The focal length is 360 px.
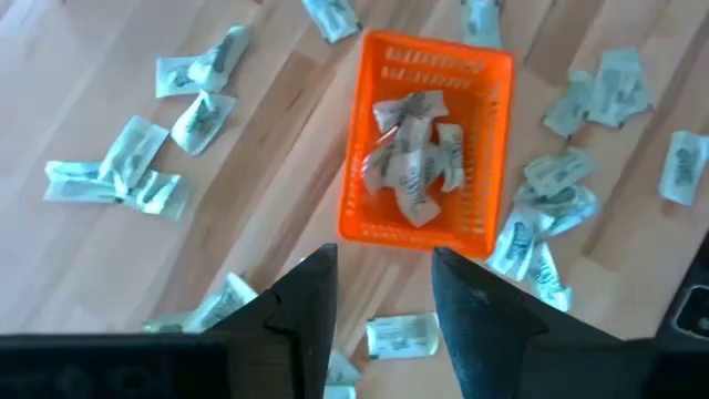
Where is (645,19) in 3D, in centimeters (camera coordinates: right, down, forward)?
(26.7, -17.0, 32.8)

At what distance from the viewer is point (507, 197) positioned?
31.4 cm

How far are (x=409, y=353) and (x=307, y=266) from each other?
0.805ft

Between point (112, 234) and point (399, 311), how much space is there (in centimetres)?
25.0

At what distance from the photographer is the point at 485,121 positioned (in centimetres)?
28.6

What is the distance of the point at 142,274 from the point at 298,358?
0.290 metres

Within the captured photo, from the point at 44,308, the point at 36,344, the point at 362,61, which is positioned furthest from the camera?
the point at 44,308

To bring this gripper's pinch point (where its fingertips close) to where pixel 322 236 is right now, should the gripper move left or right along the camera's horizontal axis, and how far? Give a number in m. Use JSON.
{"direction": "left", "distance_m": 0.039}

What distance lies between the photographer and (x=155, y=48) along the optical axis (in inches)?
12.08

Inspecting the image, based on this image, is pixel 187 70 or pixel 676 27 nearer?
pixel 187 70

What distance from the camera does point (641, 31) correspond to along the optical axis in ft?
1.075

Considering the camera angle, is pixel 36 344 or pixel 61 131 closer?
pixel 36 344

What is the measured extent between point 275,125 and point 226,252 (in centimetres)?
11.5

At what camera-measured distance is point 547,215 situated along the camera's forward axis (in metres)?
0.304

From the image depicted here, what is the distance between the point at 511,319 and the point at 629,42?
0.384 m

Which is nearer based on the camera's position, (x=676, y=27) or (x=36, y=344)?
(x=36, y=344)

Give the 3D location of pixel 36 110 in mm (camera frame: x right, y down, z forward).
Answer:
(-270, -78, 298)

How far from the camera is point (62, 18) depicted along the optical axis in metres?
0.303

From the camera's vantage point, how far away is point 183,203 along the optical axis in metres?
0.301

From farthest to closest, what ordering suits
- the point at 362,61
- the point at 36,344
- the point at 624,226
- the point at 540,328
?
1. the point at 624,226
2. the point at 362,61
3. the point at 540,328
4. the point at 36,344

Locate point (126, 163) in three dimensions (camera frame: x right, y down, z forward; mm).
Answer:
(-191, -33, 295)

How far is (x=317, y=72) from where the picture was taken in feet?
1.027

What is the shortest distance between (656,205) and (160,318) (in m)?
0.445

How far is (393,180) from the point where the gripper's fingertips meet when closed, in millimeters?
189

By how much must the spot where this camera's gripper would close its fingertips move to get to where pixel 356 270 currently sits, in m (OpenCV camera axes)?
(-0.011, 0.039, 0.196)

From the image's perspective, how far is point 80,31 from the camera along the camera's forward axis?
0.304 m

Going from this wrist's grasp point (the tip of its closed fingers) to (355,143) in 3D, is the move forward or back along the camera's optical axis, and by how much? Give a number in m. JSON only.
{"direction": "forward", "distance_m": 0.149}
